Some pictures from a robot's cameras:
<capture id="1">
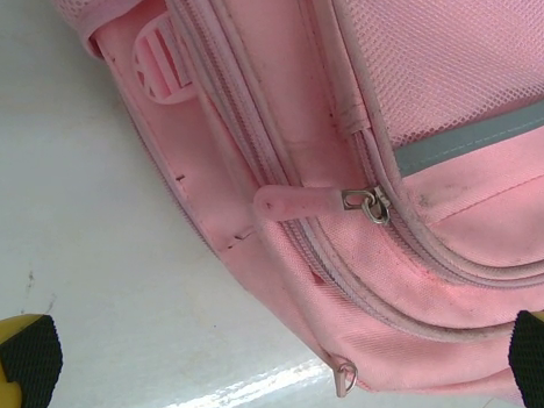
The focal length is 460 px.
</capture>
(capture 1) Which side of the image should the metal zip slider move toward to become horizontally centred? left
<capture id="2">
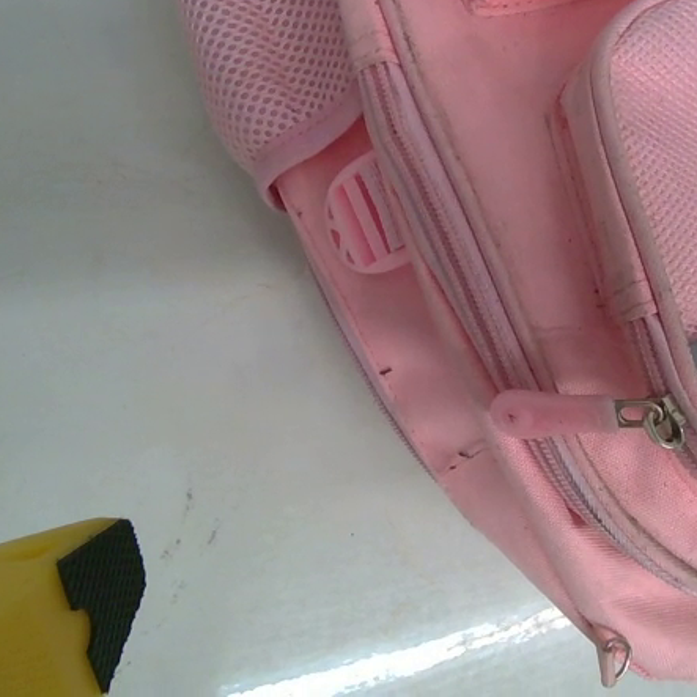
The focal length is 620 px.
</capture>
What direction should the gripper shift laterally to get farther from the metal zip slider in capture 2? left
